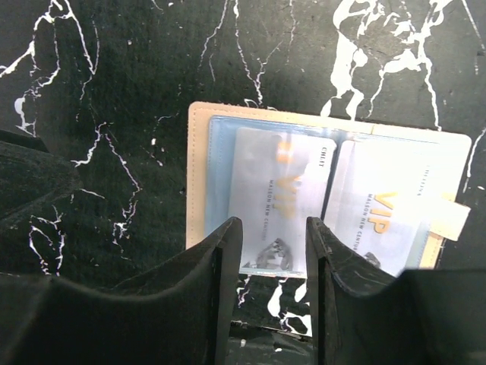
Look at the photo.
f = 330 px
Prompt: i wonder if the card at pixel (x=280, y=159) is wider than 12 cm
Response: nope

